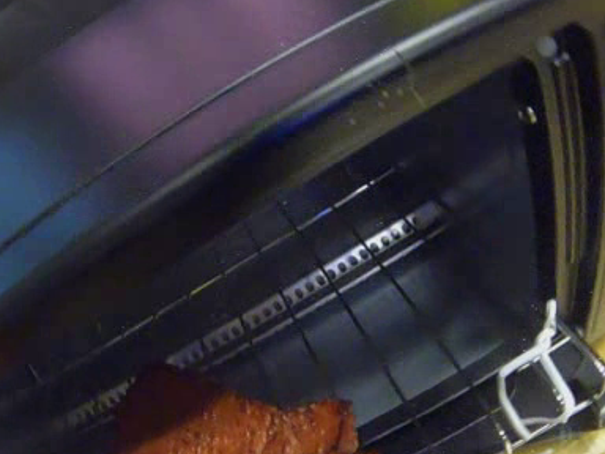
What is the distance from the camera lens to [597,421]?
16.0cm

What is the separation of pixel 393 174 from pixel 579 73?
0.17 m

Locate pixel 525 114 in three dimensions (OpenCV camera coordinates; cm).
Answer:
(5.7, -3.4, 12.0)

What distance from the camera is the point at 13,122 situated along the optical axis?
184mm

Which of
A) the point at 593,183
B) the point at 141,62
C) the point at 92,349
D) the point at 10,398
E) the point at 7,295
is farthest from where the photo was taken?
the point at 92,349

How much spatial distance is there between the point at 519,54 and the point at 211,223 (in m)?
0.08

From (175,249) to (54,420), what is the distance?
0.695ft

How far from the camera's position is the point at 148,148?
0.10 metres

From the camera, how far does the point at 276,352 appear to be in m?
0.27

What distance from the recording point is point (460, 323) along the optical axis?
0.756ft

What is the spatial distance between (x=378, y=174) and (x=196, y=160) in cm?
19.8

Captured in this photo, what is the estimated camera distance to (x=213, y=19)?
15.1 centimetres

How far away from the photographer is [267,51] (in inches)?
4.48

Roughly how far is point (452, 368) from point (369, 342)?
46 mm

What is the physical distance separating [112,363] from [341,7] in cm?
24.2

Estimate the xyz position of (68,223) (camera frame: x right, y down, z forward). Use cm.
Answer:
(-4.7, -0.2, 9.8)

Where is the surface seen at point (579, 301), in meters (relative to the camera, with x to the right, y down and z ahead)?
(0.105, 0.027, 0.172)

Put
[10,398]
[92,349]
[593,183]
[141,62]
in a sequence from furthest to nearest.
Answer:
[92,349], [10,398], [141,62], [593,183]

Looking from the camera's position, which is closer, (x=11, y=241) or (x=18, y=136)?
(x=11, y=241)

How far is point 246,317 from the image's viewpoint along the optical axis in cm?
27.5

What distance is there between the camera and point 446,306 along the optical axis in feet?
0.79

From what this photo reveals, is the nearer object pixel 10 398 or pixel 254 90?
pixel 254 90
